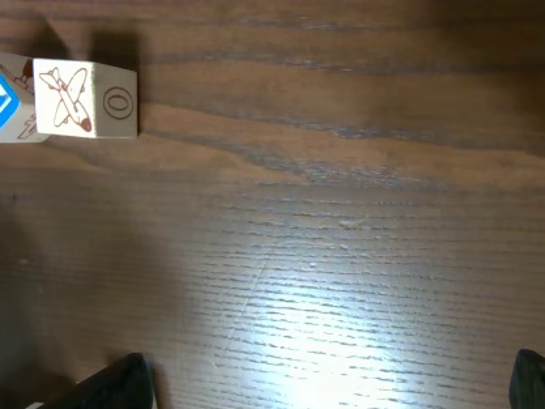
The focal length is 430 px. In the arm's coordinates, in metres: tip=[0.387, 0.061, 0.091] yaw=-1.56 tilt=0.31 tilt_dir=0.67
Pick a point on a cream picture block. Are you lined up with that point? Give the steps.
Cream picture block: at (86, 90)
Spot straight below the gripper: (367, 270)
Gap right in the picture ≈ -0.112 m
Gap up in the picture ≈ 0.077 m
Picture right, in the arm's axes = (cos(yaw), sin(yaw)) = (cos(-1.56), sin(-1.56)) = (0.011, -1.000)
Picture up, in the arm's axes = (-sin(yaw), cos(yaw)) = (1.000, 0.011)
Move = gap right × picture right + gap up × picture up = -0.112 × (0.011, -1.000) + 0.077 × (1.000, 0.011) = (0.076, 0.113) m
New position = tip + move = (0.387, 0.061) + (0.076, 0.113) = (0.463, 0.174) m
Length of the move = √(0.076² + 0.113²) = 0.136 m
Lined up (within 0.02 m)? 0.136 ≥ 0.02, so no
